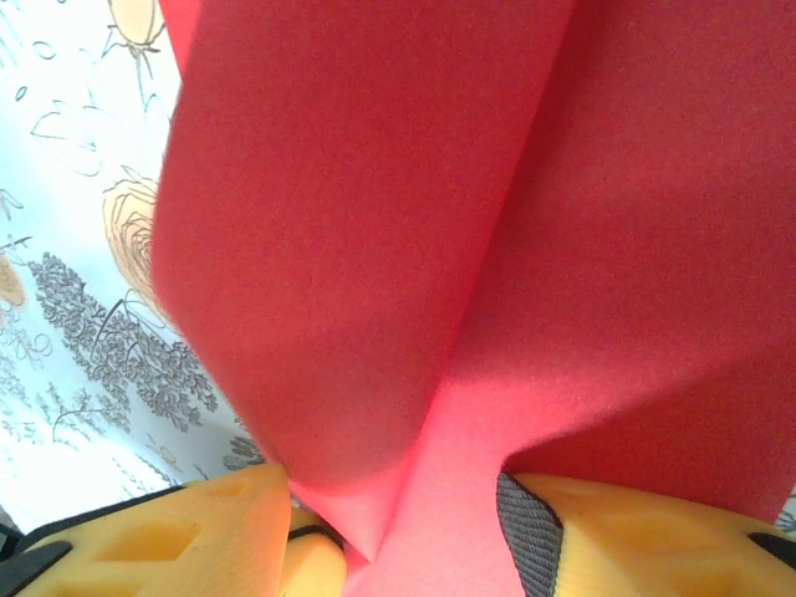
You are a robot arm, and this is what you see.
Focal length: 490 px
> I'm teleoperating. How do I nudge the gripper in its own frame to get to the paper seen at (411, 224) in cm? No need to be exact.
right: 0 cm, then up: 5 cm, then back: 0 cm
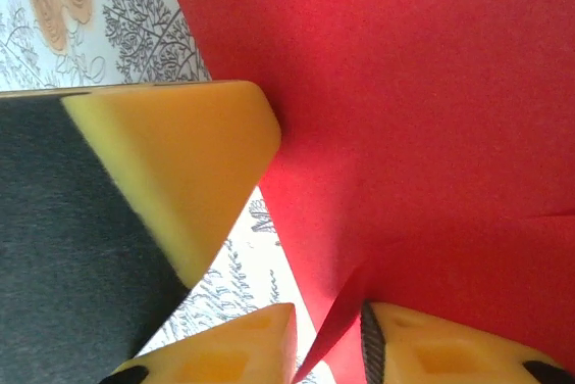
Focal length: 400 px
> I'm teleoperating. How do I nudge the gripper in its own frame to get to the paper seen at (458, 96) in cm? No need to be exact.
right: 2 cm, then up: 6 cm, then back: 1 cm
